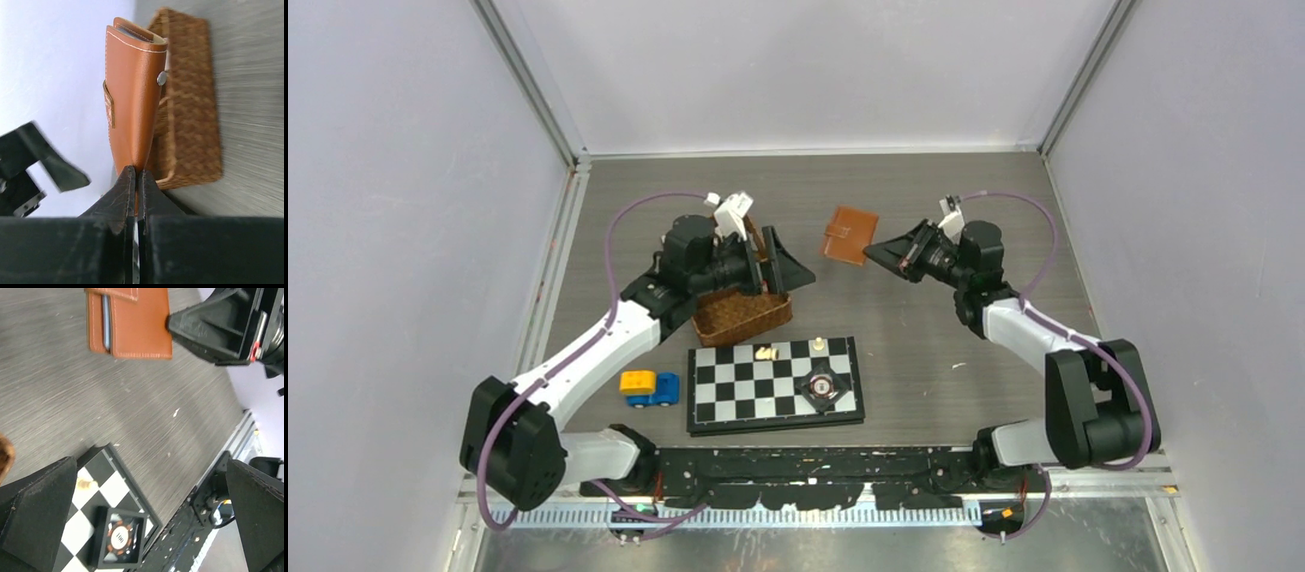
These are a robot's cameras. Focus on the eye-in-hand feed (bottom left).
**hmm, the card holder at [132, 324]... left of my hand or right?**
That's left.

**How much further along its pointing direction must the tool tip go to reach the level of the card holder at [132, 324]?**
Still 108 millimetres.

